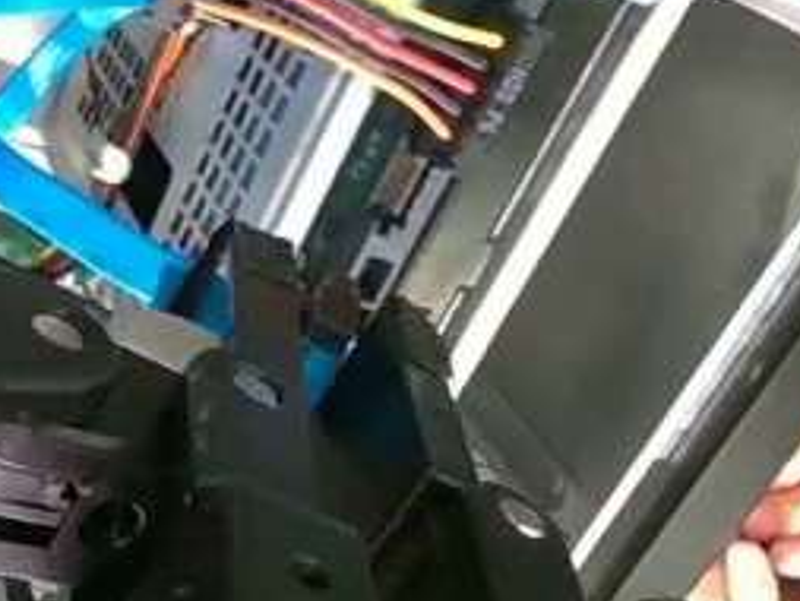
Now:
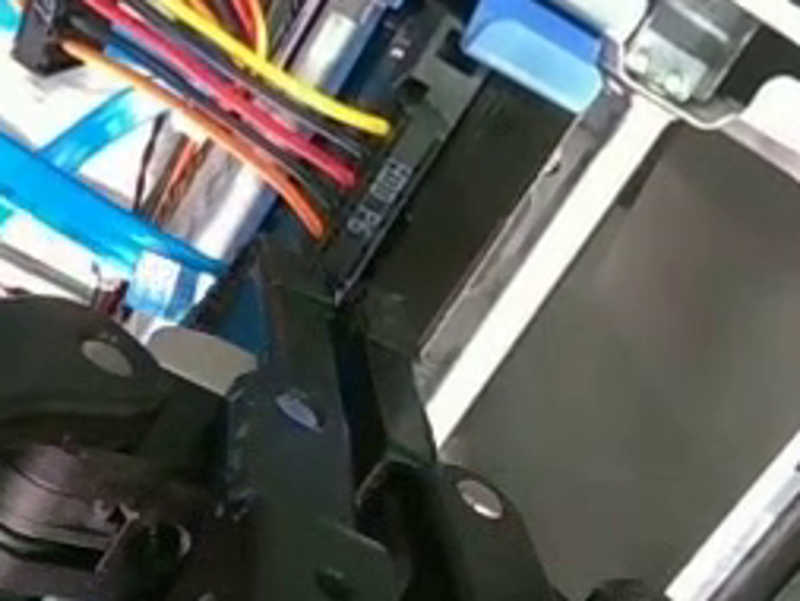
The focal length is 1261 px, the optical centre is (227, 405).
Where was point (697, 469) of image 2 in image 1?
[670, 250]
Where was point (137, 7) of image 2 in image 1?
out of view
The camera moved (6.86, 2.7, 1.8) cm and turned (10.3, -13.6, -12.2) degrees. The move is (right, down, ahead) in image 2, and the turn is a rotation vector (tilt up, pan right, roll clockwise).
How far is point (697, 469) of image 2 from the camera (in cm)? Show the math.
Same point in image 1: (670, 250)
Lens distortion: small
Without the rotation = (670, 250) rotated by (-10.3, 13.6, 12.2) degrees = (1045, 616)
Disparity in x = 1045 - 697 = 348 px
Pixels from centre = 1045 - 227 = 818 px
Depth = (focal length * move right - pixels from centre * move ahead) / disparity = (1261 * 6.86 - 818 * 1.8) / 348 = (8650.46 - 1472.4) / 348 = 7178.06 / 348 = 20.6 cm
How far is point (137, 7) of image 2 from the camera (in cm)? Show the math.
Same point in image 1: out of view, so can't triangulate
Depth by eye ~ 15.8 cm
